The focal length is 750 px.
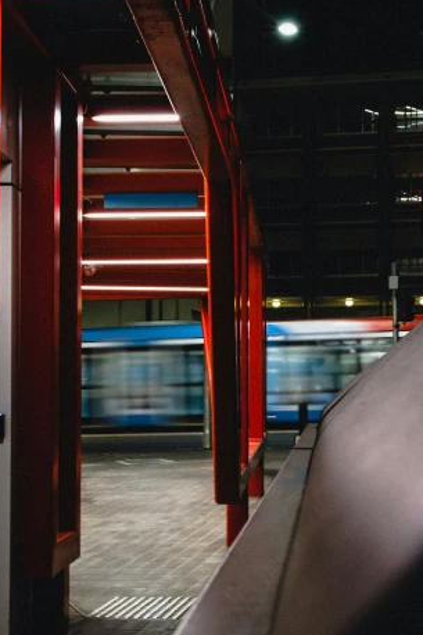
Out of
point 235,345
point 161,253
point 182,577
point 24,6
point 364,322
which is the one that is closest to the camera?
point 24,6

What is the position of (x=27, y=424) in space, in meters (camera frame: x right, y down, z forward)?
(-1.28, 0.75, 5.19)

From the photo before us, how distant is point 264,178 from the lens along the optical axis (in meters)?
39.2

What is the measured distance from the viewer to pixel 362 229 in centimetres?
3776

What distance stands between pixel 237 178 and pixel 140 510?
5640 mm

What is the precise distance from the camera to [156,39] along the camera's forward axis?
3365mm

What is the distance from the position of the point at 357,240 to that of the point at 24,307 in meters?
34.0

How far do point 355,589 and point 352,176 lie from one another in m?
39.0

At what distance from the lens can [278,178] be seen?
38861 millimetres

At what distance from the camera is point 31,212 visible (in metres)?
5.29

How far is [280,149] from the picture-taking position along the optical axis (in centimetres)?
3880

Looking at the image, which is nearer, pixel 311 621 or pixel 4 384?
pixel 311 621

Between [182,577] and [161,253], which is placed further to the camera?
[161,253]

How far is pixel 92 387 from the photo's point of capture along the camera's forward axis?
20.1m

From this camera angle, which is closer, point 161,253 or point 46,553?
point 46,553

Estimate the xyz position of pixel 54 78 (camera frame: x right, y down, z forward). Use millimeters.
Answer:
(-1094, -1667, 5263)

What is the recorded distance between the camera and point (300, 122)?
3939 cm

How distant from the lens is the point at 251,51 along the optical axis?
36.7 metres

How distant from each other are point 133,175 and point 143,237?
1983mm

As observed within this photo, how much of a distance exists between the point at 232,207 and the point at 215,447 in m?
1.85

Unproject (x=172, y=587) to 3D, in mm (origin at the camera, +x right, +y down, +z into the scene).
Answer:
(-347, 2406, 6652)

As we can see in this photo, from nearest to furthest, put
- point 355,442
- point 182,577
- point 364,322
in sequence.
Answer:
point 355,442, point 182,577, point 364,322

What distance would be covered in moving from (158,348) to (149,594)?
1377 cm
